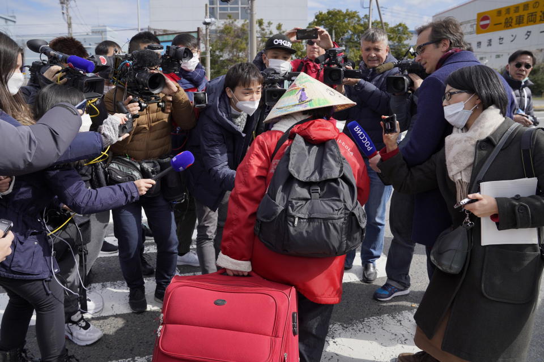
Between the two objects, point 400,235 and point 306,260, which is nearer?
point 306,260

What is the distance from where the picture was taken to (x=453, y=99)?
6.64 feet

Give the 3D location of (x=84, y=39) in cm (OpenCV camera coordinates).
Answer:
(-1910, -1447, 4047)

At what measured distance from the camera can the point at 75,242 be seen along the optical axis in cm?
251

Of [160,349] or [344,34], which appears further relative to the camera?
[344,34]

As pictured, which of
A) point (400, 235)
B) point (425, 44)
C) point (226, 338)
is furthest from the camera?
point (400, 235)

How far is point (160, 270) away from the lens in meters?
3.31

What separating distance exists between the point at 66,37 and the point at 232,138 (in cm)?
228

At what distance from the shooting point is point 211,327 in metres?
1.63

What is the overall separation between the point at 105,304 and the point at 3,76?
209 centimetres

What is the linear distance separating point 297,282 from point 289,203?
1.34ft

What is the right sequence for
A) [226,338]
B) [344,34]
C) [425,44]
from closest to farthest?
1. [226,338]
2. [425,44]
3. [344,34]

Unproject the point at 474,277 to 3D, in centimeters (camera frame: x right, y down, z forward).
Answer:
(96, 46, 189)

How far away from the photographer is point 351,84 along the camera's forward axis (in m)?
3.55

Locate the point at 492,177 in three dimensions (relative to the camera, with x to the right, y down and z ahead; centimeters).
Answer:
(103, -2, 186)

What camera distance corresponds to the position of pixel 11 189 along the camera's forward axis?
6.37 ft

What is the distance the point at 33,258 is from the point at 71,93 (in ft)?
3.08

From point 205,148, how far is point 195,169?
1.08 feet

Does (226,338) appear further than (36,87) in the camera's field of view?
No

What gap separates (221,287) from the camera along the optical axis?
1758 mm

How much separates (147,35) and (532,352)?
4.10m

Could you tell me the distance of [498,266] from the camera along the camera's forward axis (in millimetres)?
1841

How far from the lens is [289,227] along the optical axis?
168cm
